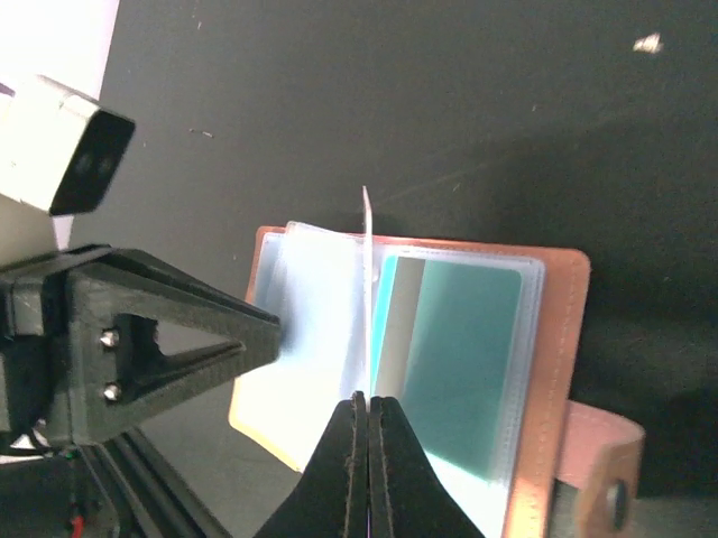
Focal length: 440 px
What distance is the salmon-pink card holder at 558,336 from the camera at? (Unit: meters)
0.118 m
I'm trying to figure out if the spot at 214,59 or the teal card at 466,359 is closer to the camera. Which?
the teal card at 466,359
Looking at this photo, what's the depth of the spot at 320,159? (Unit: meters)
0.213 m
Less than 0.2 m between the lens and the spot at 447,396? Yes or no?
yes
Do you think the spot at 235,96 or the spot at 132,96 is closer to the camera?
the spot at 235,96
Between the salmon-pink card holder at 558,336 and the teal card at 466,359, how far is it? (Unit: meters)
0.028 m
